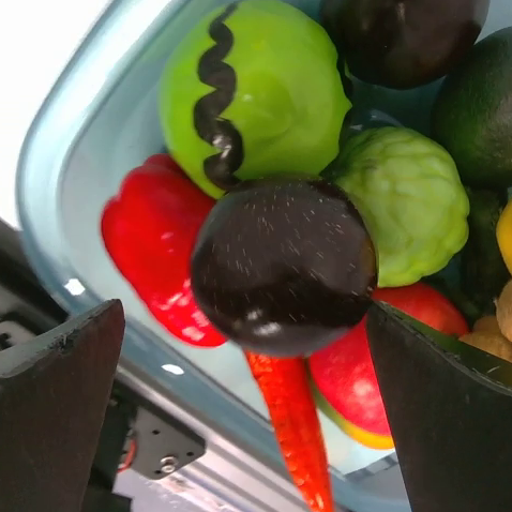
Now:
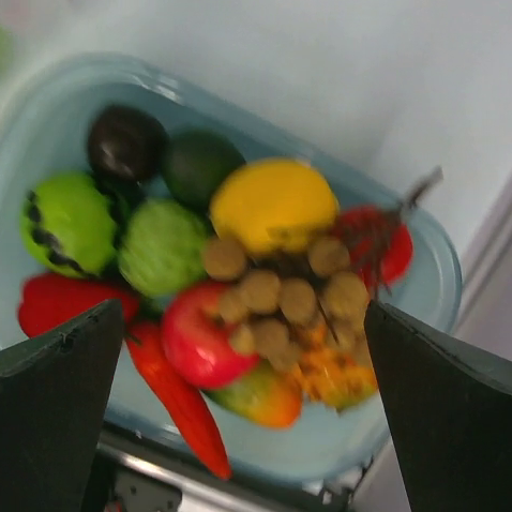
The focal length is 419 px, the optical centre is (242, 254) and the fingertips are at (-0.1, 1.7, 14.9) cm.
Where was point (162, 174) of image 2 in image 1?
[446, 89]
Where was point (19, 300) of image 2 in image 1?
[113, 195]
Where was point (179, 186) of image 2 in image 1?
[483, 133]
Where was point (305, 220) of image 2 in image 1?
out of view
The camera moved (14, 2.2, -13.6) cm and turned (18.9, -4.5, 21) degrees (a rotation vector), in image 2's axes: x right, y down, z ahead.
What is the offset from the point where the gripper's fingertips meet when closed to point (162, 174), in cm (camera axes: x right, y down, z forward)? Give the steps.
In image 1: (446, 89)
Lens distortion: small
Corrected for the turn = (446, 89) rotated by (-18.9, 4.5, -21) degrees = (421, 167)
Shift in x = 421 − 162 = 259 px
Pixels from centre = 421 − 242 = 179 px
Depth = (focal length × move right − pixels from centre × move ahead) ÷ shift = (419 × 14 − 179 × (-13.6)) ÷ 259 = (5866 − (-2434.4)) ÷ 259 = 8300.4 ÷ 259 = 32.0 cm
Right of the camera = (x − centre x) × depth ÷ focal length = (162 − 242) × 32.0 ÷ 419 = -6.1 cm
Down from the camera = (y − centre y) × depth ÷ focal length = (174 − 254) × 32.0 ÷ 419 = -6.1 cm
Offset = (right, down, depth) − fingertips = (-6.1, -6.1, 32.0) − (-0.1, 1.7, 14.9) = (-6.0, -7.8, 17.1) cm
Would closing now pinch that exact spot? no
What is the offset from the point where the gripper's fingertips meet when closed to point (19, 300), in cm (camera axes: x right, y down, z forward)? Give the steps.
In image 1: (113, 195)
Lens distortion: small
Corrected for the turn = (113, 195) rotated by (-18.9, 4.5, -21) degrees = (158, 376)
Shift in x = 158 − 19 = 139 px
Pixels from centre = 158 − 242 = -84 px
Depth = (focal length × move right − pixels from centre × move ahead) ÷ shift = (419 × 14 − (-84) × (-13.6)) ÷ 139 = (5866 − 1142.4) ÷ 139 = 4723.6 ÷ 139 = 34.0 cm
Right of the camera ≈ -18.3 cm
Down from the camera ≈ 3.8 cm
Offset = (right, down, depth) − fingertips = (-18.3, 3.8, 34.0) − (-0.1, 1.7, 14.9) = (-18.2, 2.1, 19.1) cm
Would closing now pinch that exact spot? no
